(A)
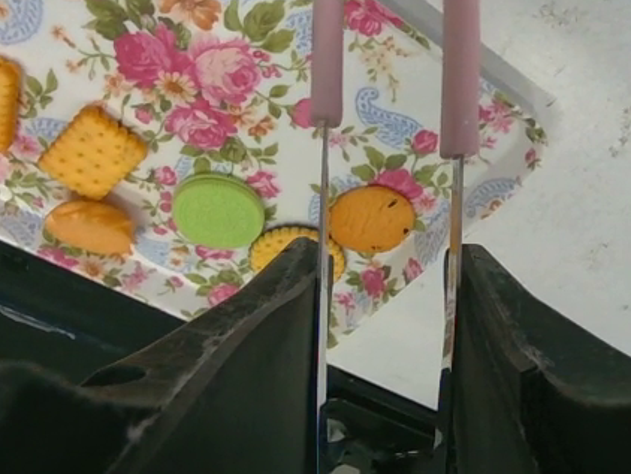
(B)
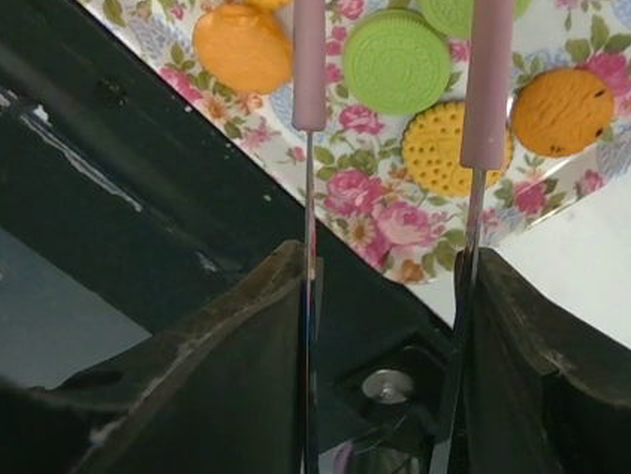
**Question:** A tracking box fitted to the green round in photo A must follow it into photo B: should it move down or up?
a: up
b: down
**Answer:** a

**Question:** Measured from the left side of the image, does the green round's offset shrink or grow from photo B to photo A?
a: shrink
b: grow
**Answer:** a

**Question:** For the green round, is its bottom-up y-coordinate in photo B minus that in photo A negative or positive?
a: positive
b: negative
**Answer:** a

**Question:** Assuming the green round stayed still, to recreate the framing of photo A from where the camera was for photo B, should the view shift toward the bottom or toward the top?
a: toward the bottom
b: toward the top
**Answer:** b

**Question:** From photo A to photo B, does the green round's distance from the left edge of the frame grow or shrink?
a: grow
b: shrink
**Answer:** a

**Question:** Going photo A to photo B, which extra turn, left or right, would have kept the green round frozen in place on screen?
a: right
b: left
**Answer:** a

